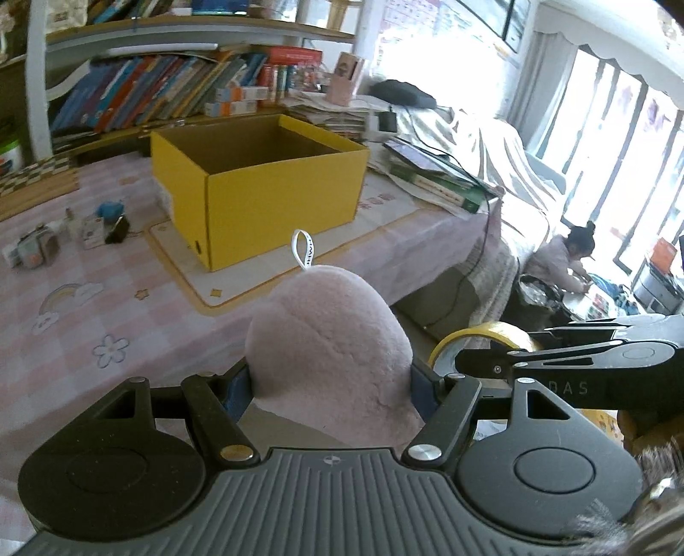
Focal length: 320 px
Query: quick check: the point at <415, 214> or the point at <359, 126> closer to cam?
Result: The point at <415, 214>
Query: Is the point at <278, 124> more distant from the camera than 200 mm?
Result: Yes
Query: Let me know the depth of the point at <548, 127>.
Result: About 2812 mm
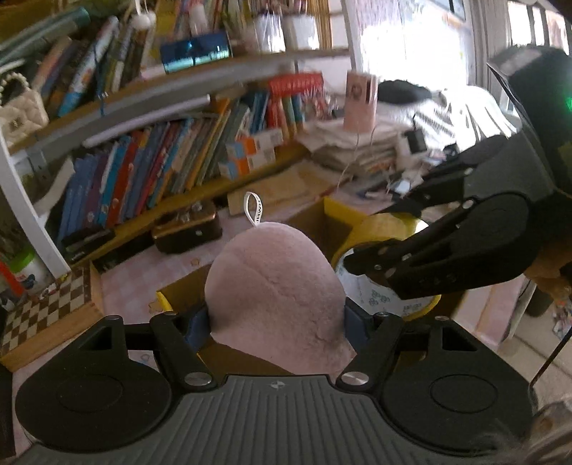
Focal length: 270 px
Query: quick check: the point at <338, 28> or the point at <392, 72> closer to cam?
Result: The point at <338, 28>
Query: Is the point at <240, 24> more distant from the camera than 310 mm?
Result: Yes
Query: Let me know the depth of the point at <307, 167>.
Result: About 695 mm
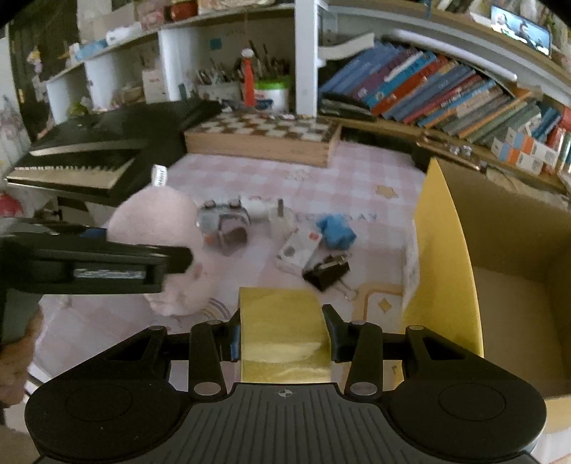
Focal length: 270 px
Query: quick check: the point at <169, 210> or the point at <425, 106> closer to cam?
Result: The point at <169, 210>
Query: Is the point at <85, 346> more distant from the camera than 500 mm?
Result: No
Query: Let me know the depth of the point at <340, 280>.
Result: About 263 mm
